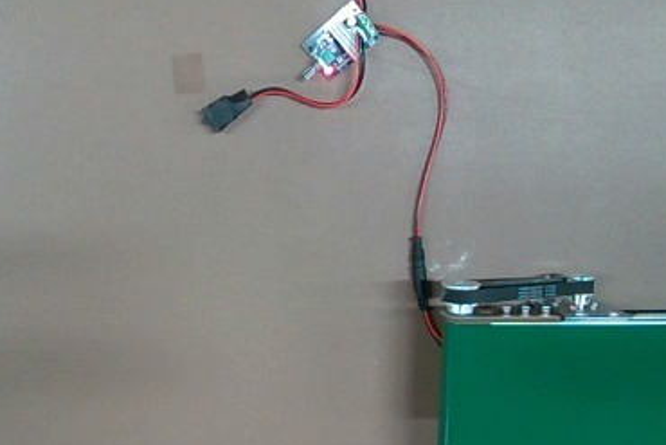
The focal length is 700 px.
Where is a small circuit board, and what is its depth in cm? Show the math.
Position in the image: (348, 35)
Opposite edges: (302, 74), (368, 16)
Size in the image = √((368 − 302)² + (74 − 16)²) = 88 px
True size ≈ 6.5 cm
Depth = focal length × true size / size in the image = 700 × 6.5 / 88 = 51.7 cm
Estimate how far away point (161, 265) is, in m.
0.562
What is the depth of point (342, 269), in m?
0.560
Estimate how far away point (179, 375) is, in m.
0.577
